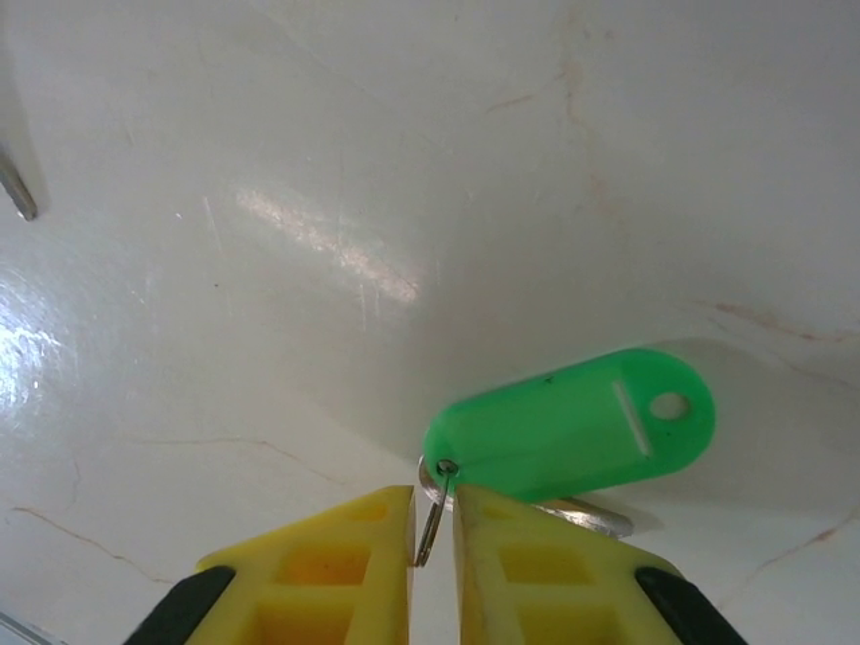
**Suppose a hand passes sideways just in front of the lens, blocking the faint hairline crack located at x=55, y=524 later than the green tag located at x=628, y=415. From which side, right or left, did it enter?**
Right.

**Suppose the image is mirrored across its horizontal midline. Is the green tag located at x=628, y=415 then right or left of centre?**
Right.

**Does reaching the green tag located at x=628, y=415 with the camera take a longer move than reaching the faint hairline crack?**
No.

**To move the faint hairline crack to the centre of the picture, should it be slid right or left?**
Right.

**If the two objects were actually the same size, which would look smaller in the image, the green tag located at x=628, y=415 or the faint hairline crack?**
The faint hairline crack.

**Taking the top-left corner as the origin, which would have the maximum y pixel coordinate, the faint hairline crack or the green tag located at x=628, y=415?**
The faint hairline crack.

